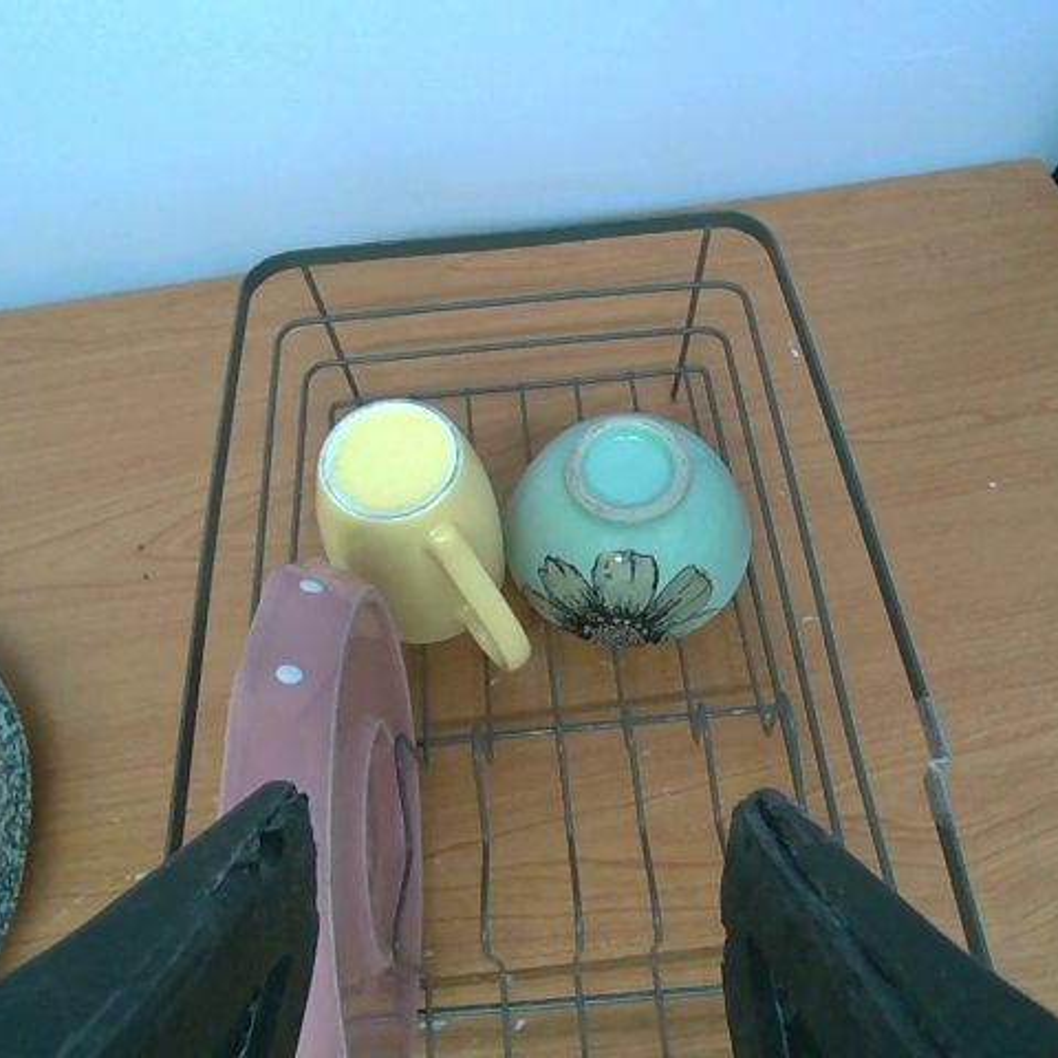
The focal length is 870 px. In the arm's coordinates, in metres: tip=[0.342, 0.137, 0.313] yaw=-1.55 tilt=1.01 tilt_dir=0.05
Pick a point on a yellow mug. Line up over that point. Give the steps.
Yellow mug: pixel (406, 505)
Going straight down, the gripper lands at: (564, 971)
Error right in the picture ≈ -0.055 m
Error up in the picture ≈ 0.154 m
Picture right, in the arm's axes = (cos(yaw), sin(yaw)) = (cos(-1.55), sin(-1.55)) = (0.021, -1.000)
Picture up, in the arm's axes = (-sin(yaw), cos(yaw)) = (1.000, 0.021)
Move = error right × picture right + error up × picture up = -0.055 × (0.021, -1.000) + 0.154 × (1.000, 0.021) = (0.153, 0.058) m
Goal = tip + move = (0.342, 0.137) + (0.153, 0.058) = (0.495, 0.195) m
Length of the move = √(0.153² + 0.058²) = 0.164 m
Already lined up (within 0.02 m)? 0.164 ≥ 0.02, so no
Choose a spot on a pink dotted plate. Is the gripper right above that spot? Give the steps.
Pink dotted plate: pixel (322, 715)
Going straight down, the gripper lands at: (564, 971)
Error right in the picture ≈ -0.060 m
Error up in the picture ≈ 0.051 m
Picture right, in the arm's axes = (cos(yaw), sin(yaw)) = (cos(-1.55), sin(-1.55)) = (0.021, -1.000)
Picture up, in the arm's axes = (-sin(yaw), cos(yaw)) = (1.000, 0.021)
Move = error right × picture right + error up × picture up = -0.060 × (0.021, -1.000) + 0.051 × (1.000, 0.021) = (0.050, 0.061) m
Goal = tip + move = (0.342, 0.137) + (0.050, 0.061) = (0.392, 0.198) m
Length of the move = √(0.050² + 0.061²) = 0.079 m
Lined up (within 0.02 m)? 0.079 ≥ 0.02, so no
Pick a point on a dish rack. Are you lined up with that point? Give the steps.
Dish rack: pixel (587, 772)
Going straight down, the gripper lands at: (564, 971)
Error right in the picture ≈ 0.013 m
Error up in the picture ≈ 0.082 m
Picture right, in the arm's axes = (cos(yaw), sin(yaw)) = (cos(-1.55), sin(-1.55)) = (0.021, -1.000)
Picture up, in the arm's axes = (-sin(yaw), cos(yaw)) = (1.000, 0.021)
Move = error right × picture right + error up × picture up = 0.013 × (0.021, -1.000) + 0.082 × (1.000, 0.021) = (0.082, -0.011) m
Goal = tip + move = (0.342, 0.137) + (0.082, -0.011) = (0.424, 0.126) m
Length of the move = √(0.082² + (-0.011)²) = 0.083 m
Lined up (within 0.02 m)? 0.083 ≥ 0.02, so no
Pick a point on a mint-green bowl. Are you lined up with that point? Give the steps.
Mint-green bowl: pixel (627, 516)
Going straight down, the gripper lands at: (564, 971)
Error right in the picture ≈ 0.033 m
Error up in the picture ≈ 0.168 m
Picture right, in the arm's axes = (cos(yaw), sin(yaw)) = (cos(-1.55), sin(-1.55)) = (0.021, -1.000)
Picture up, in the arm's axes = (-sin(yaw), cos(yaw)) = (1.000, 0.021)
Move = error right × picture right + error up × picture up = 0.033 × (0.021, -1.000) + 0.168 × (1.000, 0.021) = (0.169, -0.029) m
Goal = tip + move = (0.342, 0.137) + (0.169, -0.029) = (0.511, 0.108) m
Length of the move = √(0.169² + (-0.029)²) = 0.171 m
Lined up (within 0.02 m)? 0.171 ≥ 0.02, so no
